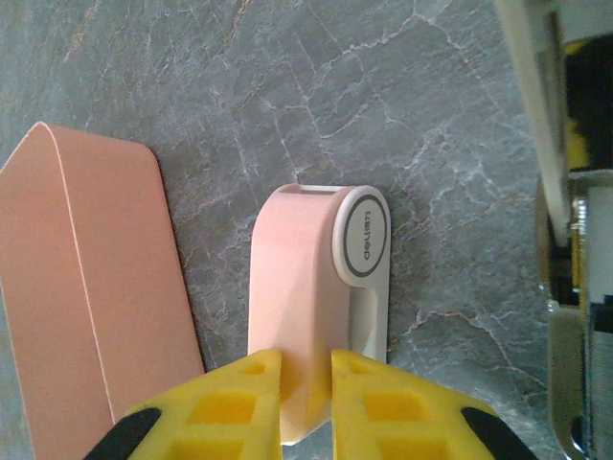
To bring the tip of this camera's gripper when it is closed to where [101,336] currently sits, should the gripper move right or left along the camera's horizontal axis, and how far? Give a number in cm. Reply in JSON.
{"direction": "left", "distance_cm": 7.6}

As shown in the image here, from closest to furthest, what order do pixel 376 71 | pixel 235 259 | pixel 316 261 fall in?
pixel 316 261 → pixel 376 71 → pixel 235 259

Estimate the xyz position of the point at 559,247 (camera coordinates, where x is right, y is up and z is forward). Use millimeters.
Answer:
(42, -4, 63)

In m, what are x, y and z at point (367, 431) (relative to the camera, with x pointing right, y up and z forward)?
(0.009, -0.031, 0.057)

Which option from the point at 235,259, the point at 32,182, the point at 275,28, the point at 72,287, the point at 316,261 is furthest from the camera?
the point at 72,287

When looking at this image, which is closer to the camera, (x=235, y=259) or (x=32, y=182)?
(x=235, y=259)

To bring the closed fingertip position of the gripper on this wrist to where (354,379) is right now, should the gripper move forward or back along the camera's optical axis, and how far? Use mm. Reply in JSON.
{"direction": "back", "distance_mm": 20}

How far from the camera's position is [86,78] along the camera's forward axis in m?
0.220

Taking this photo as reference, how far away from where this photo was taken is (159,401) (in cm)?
6.6

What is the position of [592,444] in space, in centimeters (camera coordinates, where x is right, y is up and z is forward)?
(5.2, -4.0, 6.9)

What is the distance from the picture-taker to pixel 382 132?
10.5 cm

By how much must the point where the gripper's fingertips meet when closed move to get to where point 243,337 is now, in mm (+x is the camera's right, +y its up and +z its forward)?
(-28, -10, 60)

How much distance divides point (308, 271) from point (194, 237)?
3.85 inches

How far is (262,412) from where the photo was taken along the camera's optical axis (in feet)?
0.206

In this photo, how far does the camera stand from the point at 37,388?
21.4 cm

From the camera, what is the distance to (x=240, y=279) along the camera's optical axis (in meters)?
0.150

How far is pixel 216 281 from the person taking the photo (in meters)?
0.160

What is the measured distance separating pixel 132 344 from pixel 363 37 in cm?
13.5

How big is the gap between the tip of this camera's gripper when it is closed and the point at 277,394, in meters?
0.026

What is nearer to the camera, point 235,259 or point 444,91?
point 444,91

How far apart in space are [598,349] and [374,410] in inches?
1.60

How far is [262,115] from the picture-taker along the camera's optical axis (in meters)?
0.133

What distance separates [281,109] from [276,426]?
0.099 meters

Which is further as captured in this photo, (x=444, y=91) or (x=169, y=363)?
(x=169, y=363)

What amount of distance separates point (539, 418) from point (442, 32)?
0.314 feet

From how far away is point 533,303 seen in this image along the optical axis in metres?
0.086

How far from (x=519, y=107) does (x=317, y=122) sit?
0.188 ft
